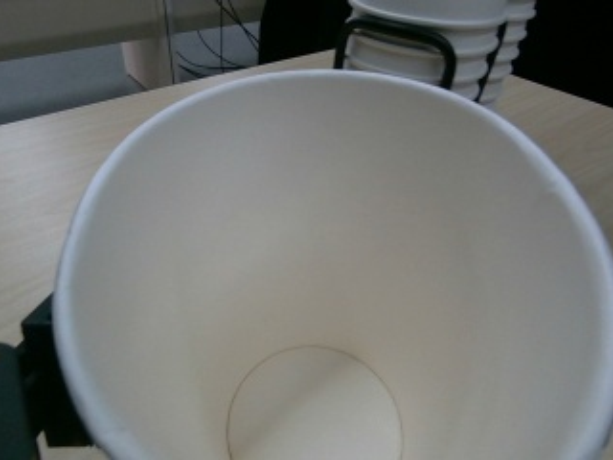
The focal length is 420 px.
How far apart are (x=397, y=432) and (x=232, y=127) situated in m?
0.104

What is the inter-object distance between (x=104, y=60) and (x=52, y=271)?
7.990 ft

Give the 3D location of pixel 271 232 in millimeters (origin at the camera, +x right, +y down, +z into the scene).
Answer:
(-10, 1, 112)

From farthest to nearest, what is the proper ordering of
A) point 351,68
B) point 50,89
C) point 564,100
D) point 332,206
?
point 50,89 > point 564,100 > point 351,68 > point 332,206

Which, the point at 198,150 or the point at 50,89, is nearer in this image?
the point at 198,150

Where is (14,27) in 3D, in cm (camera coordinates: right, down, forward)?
(-98.7, -68.5, 131.8)

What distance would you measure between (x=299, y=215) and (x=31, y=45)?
1.711m

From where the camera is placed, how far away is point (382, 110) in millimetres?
95

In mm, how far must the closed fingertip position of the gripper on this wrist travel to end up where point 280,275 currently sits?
13

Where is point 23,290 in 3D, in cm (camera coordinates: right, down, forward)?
(-16.3, 3.5, 22.6)

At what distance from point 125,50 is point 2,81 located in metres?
0.626

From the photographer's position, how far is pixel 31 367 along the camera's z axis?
0.215ft

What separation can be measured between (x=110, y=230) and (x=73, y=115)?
0.393 m

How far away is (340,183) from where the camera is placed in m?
0.109

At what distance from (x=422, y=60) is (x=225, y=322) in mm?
182

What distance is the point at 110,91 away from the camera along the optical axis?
6.400ft

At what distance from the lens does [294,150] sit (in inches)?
4.04

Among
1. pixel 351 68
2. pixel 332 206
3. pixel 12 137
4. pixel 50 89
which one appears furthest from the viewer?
pixel 50 89

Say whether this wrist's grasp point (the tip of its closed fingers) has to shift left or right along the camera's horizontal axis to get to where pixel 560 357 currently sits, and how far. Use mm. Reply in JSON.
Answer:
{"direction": "right", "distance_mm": 38}

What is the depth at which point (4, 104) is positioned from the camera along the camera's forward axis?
5.762ft

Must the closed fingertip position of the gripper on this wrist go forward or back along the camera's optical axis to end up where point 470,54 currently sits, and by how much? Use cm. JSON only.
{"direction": "forward", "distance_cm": 11.4}

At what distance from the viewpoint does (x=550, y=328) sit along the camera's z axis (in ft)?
0.233

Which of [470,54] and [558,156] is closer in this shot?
[470,54]

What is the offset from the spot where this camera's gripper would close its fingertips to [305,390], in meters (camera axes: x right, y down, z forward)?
(-0.001, 0.049, 0.032)

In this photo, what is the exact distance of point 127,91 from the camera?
6.425ft

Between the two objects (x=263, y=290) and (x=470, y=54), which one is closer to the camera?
(x=263, y=290)

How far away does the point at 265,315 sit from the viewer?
131 mm
